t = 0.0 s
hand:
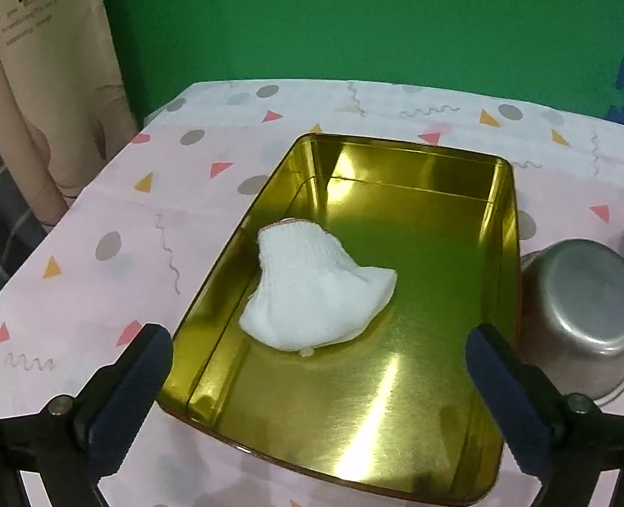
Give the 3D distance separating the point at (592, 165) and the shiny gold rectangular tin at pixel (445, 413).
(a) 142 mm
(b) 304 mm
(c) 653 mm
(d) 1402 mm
b
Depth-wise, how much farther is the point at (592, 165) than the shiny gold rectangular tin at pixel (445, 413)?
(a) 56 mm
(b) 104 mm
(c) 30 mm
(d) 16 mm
b
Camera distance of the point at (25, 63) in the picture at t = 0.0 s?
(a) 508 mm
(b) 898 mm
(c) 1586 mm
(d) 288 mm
d
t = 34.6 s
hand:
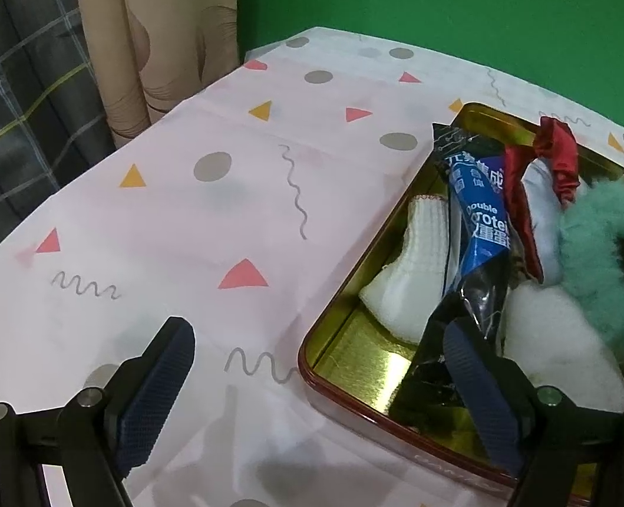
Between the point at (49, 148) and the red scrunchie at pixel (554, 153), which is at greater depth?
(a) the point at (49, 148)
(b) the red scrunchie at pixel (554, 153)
a
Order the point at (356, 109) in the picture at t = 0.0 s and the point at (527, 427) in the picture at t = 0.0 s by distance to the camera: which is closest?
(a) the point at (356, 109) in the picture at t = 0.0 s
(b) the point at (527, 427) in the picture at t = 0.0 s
b
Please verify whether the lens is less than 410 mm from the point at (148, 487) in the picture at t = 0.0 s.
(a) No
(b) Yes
b
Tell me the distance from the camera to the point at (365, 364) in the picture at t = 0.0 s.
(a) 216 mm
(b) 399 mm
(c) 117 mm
a
